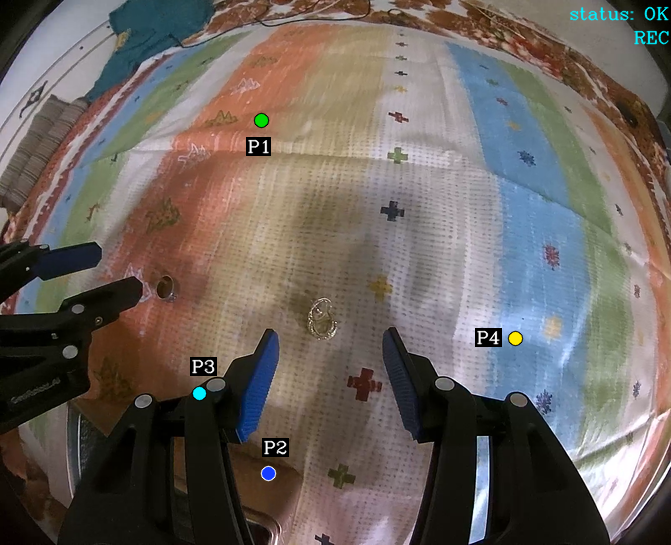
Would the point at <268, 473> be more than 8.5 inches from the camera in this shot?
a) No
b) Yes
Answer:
a
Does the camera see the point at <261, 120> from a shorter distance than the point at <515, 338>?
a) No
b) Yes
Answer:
a
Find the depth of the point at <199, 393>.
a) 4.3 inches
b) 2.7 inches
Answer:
b
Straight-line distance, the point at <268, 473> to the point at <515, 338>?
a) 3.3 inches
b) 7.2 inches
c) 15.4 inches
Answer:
b
